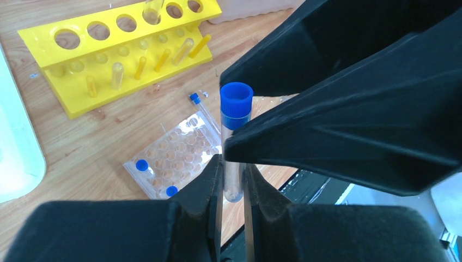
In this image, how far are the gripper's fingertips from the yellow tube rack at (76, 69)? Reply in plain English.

Straight-line range from the fingertips to the yellow tube rack at (76, 69): 28.0 centimeters.

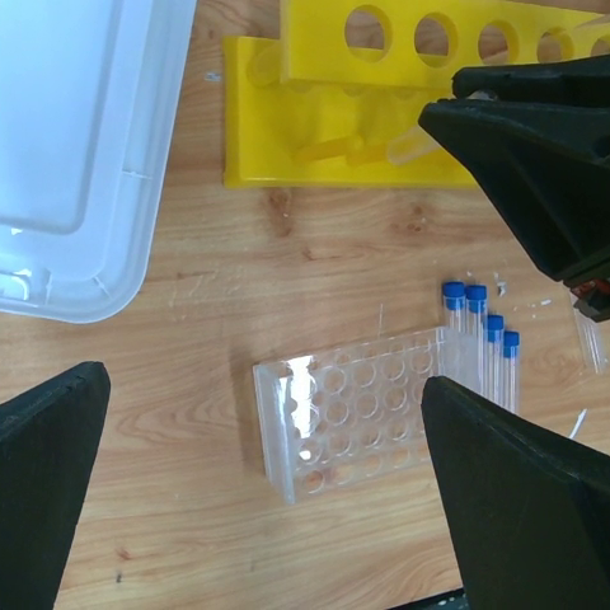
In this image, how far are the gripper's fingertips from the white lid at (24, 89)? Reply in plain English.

Straight-line range from the fingertips to the white lid at (24, 89): 20.5 centimeters.

